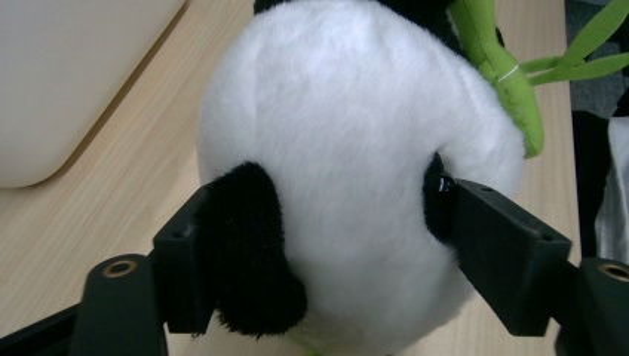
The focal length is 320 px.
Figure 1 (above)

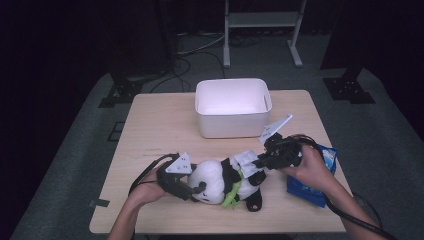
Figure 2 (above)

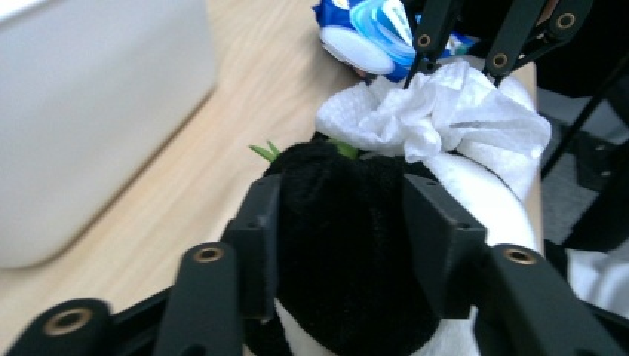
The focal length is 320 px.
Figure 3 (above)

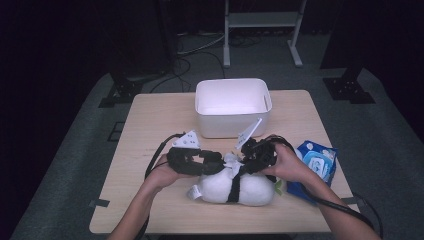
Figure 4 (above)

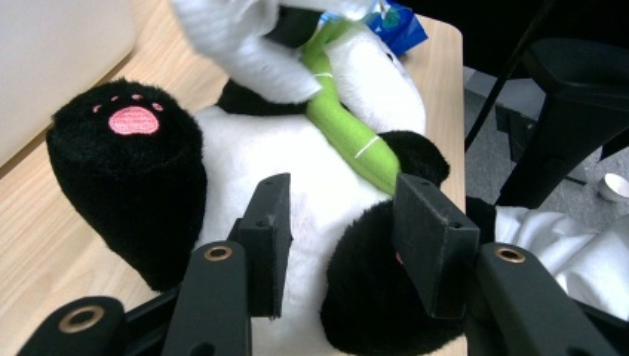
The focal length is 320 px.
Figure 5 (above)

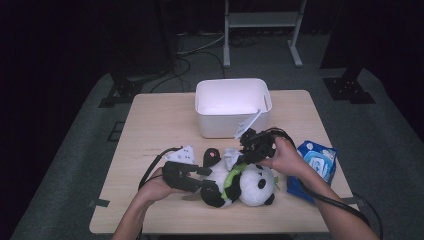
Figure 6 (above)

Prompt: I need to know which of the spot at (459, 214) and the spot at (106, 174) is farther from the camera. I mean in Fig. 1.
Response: The spot at (106, 174)

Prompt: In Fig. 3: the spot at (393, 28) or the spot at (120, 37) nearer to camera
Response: The spot at (120, 37)

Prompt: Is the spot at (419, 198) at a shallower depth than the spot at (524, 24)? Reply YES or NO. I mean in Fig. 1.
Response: YES

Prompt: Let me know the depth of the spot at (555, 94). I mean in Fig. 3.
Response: About 128.9 cm

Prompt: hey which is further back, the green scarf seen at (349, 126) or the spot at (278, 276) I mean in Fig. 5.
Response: The green scarf seen at (349, 126)

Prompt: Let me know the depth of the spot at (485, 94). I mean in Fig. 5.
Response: About 144.9 cm

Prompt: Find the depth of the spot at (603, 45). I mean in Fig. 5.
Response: About 36.6 cm

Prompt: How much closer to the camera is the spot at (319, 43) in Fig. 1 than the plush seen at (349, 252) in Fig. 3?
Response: 2.3 cm

